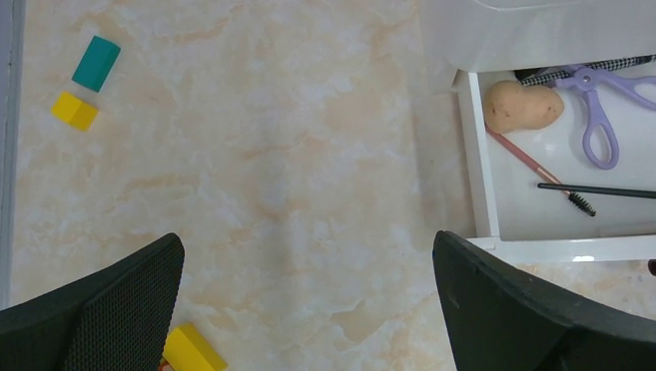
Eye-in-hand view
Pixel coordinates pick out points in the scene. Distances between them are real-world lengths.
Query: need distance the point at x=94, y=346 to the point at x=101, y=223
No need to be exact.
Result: 35cm
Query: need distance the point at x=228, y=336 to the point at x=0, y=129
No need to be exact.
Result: 36cm
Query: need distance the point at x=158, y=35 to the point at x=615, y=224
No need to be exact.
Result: 43cm
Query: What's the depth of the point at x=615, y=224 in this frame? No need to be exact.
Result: 33cm
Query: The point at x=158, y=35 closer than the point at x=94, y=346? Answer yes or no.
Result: no
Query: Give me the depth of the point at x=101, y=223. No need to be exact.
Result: 39cm
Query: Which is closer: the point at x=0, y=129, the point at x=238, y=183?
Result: the point at x=238, y=183
